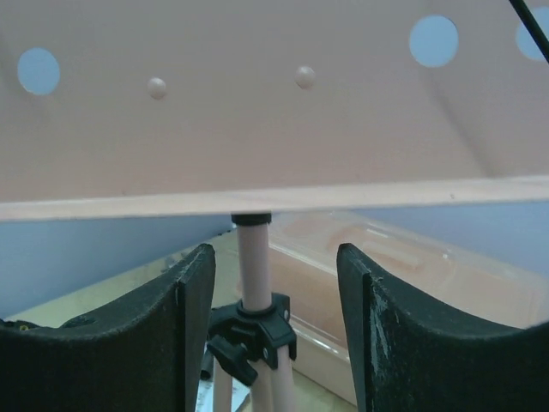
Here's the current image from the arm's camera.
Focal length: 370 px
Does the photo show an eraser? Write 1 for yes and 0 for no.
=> 0
Could you estimate how far the music stand located at (x=253, y=130) is from the camera, in metres? Write 'n/a' for anything that's not in the picture.
=> 0.182 m
